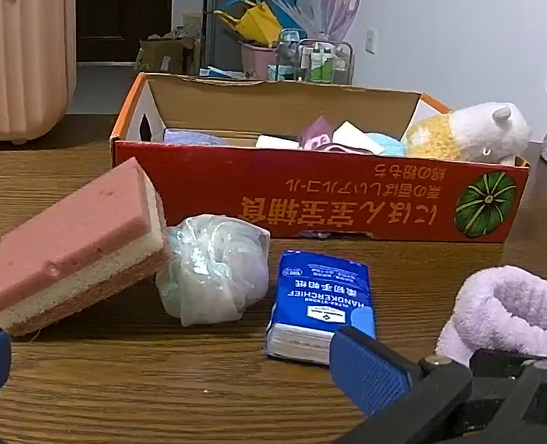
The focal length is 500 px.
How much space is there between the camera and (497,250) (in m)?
0.396

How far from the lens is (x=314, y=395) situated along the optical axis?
0.784 feet

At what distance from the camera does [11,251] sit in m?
0.250

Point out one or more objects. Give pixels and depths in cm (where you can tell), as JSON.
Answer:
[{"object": "orange cardboard box", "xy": [316, 196], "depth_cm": 35.5}, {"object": "crumpled clear plastic bag", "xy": [215, 266]}, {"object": "blue tissue pack", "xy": [322, 303], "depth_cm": 26.1}]

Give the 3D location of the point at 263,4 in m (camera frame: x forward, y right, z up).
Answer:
(2.543, -0.021, 1.172)

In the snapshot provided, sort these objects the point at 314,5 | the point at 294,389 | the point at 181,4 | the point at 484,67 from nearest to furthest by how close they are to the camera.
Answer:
the point at 294,389 < the point at 484,67 < the point at 314,5 < the point at 181,4

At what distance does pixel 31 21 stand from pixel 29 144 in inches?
5.40

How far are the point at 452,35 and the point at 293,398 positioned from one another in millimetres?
1343

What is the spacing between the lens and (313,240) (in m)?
0.373

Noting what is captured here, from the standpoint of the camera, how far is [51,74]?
44.8 cm

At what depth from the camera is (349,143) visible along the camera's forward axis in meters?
0.419

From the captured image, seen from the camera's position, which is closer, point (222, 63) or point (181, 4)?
point (222, 63)

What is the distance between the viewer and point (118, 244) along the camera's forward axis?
8.79 inches

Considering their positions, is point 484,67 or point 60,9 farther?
point 484,67

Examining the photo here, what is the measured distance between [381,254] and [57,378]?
0.241 meters

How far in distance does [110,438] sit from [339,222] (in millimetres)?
229

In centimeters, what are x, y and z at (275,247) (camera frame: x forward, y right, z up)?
(35.9, 0.1, -1.8)

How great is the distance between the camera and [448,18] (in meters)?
1.321
